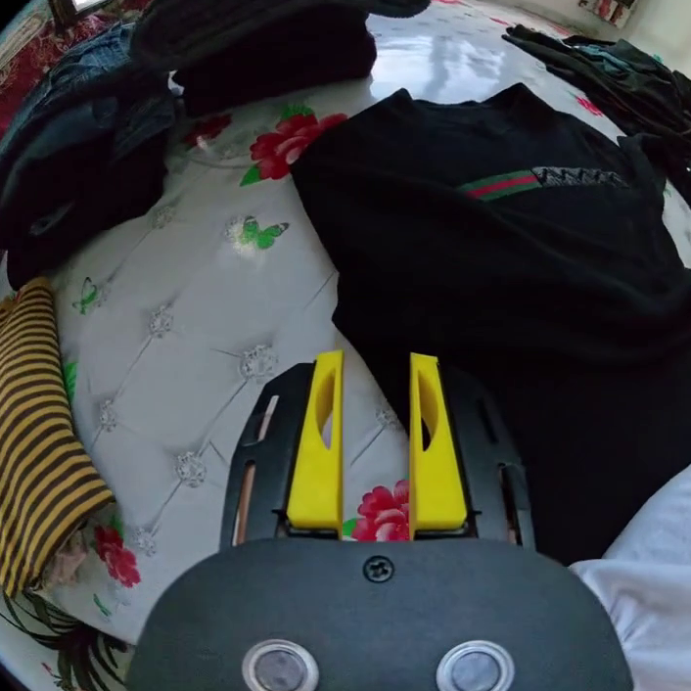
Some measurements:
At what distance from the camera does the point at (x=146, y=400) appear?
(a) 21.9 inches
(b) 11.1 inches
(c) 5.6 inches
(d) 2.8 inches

b

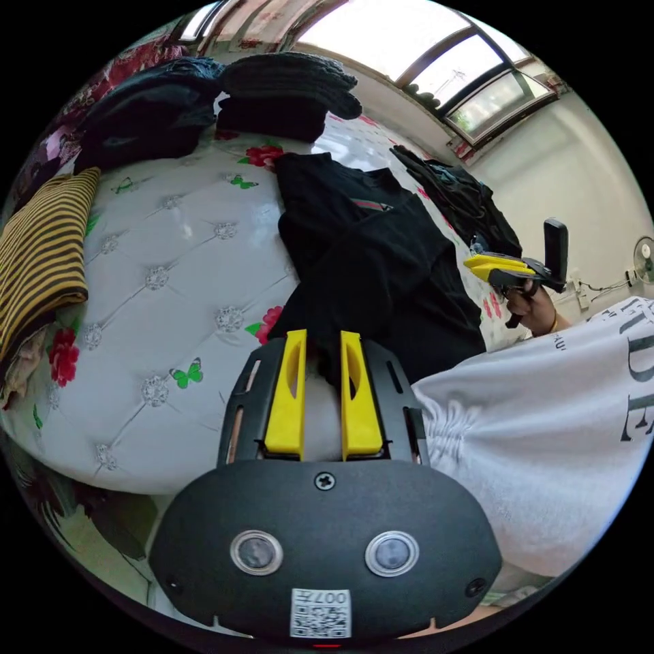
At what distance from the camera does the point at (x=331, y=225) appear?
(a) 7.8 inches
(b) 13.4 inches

b

